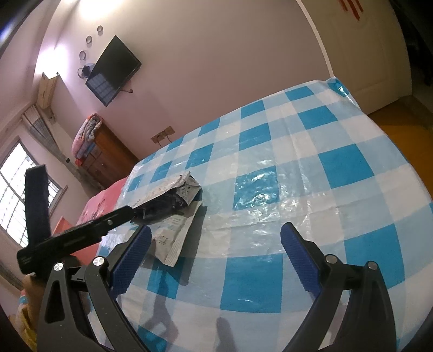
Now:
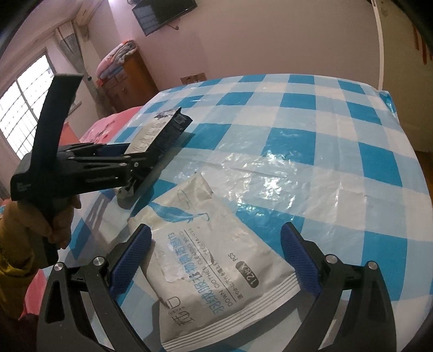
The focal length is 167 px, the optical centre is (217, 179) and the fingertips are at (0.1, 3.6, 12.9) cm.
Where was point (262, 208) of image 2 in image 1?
[246, 256]
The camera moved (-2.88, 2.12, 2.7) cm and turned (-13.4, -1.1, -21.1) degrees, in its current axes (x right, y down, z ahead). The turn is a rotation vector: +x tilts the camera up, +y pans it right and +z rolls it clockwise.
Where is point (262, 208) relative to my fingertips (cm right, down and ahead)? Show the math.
In image 1: (246, 256)
Lens distortion: small
Corrected for the turn = (246, 256) rotated by (13.4, 1.1, 21.1) degrees = (226, 219)
Shift in x = 226 − 262 = -36 px
Pixels from centre = 226 − 217 = 9 px
Depth = (focal length × move right − pixels from centre × move ahead) ÷ shift = (167 × (-2.88) − 9 × 2.7) ÷ (-36) = (-480.96 − 24.3) ÷ (-36) = -505.26 ÷ (-36) = 14.0 cm
Right of the camera = (x − centre x) × depth ÷ focal length = (262 − 217) × 14.0 ÷ 167 = 3.8 cm
Down from the camera = (y − centre y) × depth ÷ focal length = (208 − 179) × 14.0 ÷ 167 = 2.4 cm
From the fingertips = (right, down, depth) − fingertips = (3.8, 2.4, 14.0) − (0.1, 3.6, 12.9) = (3.7, -1.2, 1.1) cm
If I closed now, would that point be between the fingertips? maybe
